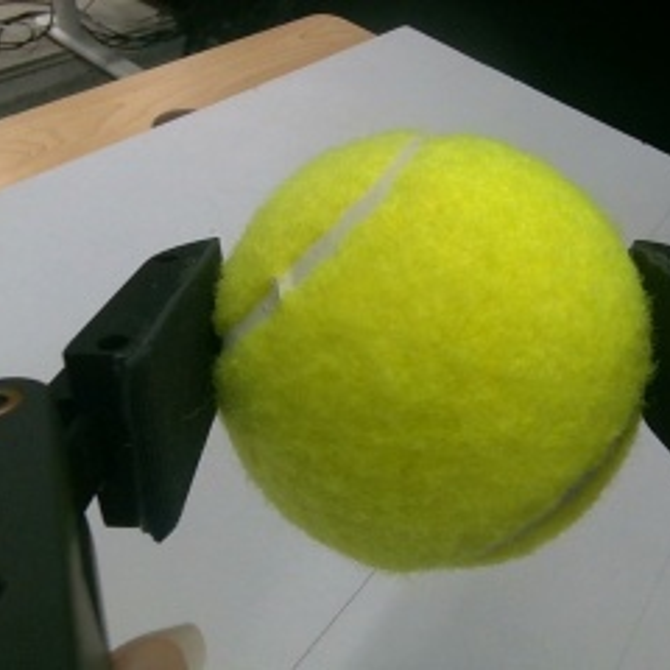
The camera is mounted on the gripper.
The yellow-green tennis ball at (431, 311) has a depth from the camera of 7.8 cm.
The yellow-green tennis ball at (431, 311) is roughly 6.5 cm across.
